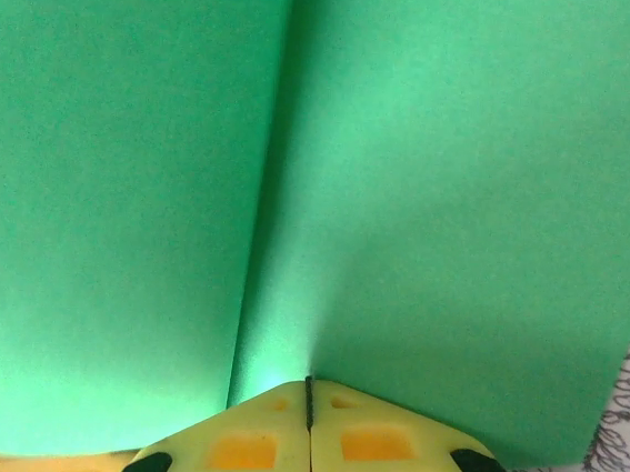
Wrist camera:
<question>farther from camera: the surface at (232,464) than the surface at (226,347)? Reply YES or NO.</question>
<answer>NO</answer>
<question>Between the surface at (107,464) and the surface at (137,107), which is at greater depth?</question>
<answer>the surface at (107,464)</answer>
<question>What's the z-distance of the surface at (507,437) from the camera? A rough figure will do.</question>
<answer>approx. 0.07m</answer>
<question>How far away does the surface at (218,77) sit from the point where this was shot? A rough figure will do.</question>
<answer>approx. 0.07m</answer>
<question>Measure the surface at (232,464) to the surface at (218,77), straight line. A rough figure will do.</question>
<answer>approx. 0.06m</answer>
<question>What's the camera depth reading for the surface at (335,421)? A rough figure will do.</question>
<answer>approx. 0.07m</answer>
